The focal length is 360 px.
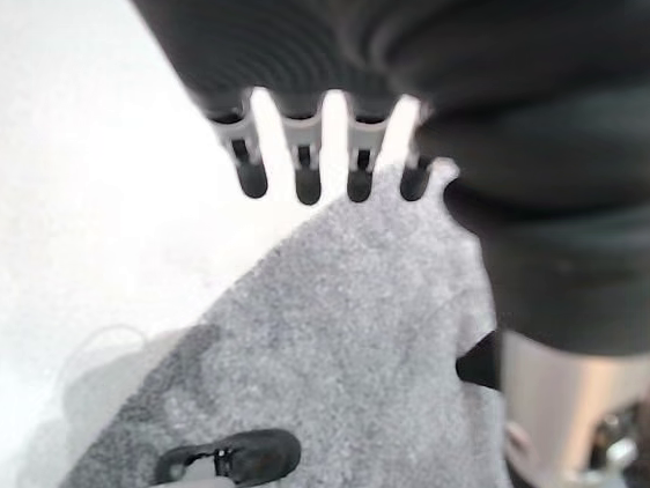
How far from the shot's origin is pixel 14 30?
0.707 metres

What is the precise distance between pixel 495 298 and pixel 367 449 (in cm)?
58.7

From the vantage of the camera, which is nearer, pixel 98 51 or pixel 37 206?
pixel 37 206

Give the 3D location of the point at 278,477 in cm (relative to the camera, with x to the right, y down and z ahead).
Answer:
(-6.8, 33.4, 49.2)

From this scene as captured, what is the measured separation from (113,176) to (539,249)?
2.330 feet

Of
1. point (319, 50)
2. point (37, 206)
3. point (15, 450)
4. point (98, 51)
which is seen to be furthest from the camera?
point (98, 51)

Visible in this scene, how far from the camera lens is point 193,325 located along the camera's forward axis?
0.563 meters

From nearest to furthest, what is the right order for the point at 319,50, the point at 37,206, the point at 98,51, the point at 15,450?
the point at 319,50
the point at 15,450
the point at 37,206
the point at 98,51

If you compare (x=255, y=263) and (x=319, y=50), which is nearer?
(x=319, y=50)

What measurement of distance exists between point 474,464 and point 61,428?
0.637 meters

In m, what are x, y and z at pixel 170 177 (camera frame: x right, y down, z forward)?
(-0.272, -0.115, 0.661)

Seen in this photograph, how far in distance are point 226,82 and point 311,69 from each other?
2.2 cm

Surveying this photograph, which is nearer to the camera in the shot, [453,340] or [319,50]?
[319,50]

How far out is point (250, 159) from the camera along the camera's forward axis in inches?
6.40

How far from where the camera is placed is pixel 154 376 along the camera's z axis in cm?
51.8

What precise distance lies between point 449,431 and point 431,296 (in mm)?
248

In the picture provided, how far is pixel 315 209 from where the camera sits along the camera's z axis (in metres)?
0.713

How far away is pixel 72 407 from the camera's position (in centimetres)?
48.1

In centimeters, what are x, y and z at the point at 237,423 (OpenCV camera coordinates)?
(-13.1, 26.9, 52.0)

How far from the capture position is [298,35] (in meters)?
0.058

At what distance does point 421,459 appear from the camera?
569mm

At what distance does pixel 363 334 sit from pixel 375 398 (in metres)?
0.109

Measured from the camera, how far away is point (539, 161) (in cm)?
4.3
